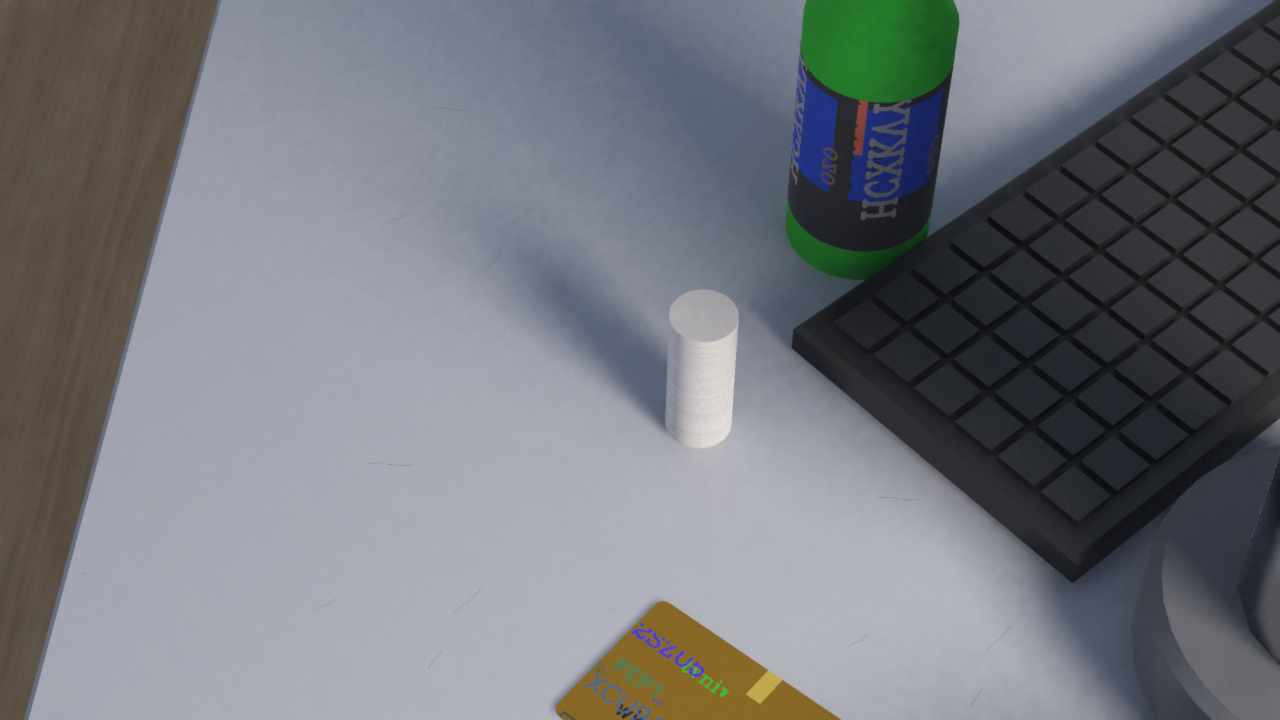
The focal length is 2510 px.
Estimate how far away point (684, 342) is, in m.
0.798
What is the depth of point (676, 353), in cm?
80.6
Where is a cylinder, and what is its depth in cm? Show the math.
Location: (701, 368)
Edge pixels: (667, 367), (734, 370)
Size in pixels = sqrt((734 - 667)^2 + (370 - 367)^2) = 67 px
True size: about 2.2 cm
Depth = focal length * true size / size in pixels = 2510 * 2.2 / 67 = 82.4 cm
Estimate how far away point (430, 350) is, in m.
0.863
